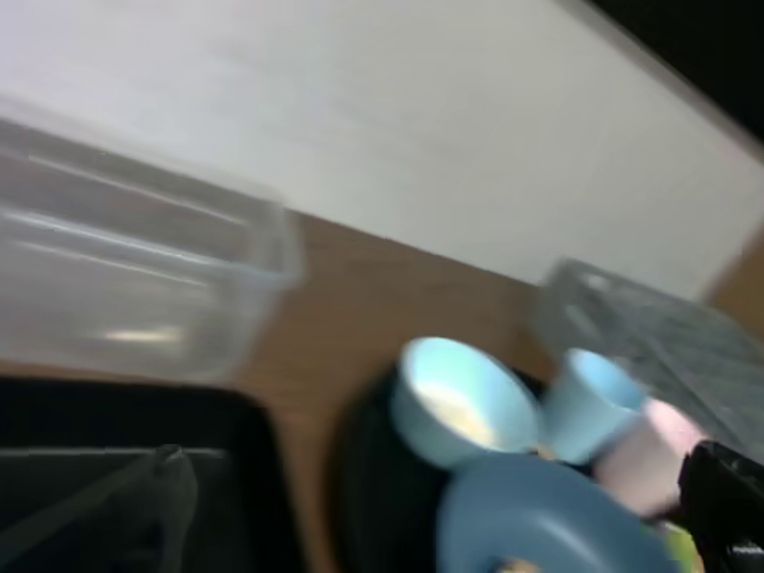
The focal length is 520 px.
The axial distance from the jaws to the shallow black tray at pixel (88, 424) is 5.1 inches.
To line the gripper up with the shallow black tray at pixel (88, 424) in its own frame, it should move 6.9 inches to the left and 4.0 inches down.
